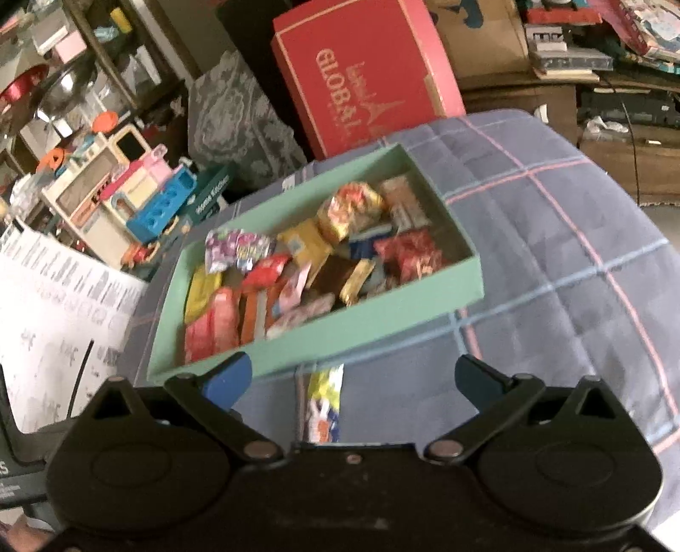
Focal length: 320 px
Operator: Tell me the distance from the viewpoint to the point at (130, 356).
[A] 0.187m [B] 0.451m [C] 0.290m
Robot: [B] 0.451m
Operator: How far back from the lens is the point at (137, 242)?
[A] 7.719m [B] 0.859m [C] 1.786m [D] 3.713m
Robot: [B] 0.859m
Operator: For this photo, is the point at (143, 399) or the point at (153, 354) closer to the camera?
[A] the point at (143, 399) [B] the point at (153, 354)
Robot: [A] the point at (143, 399)
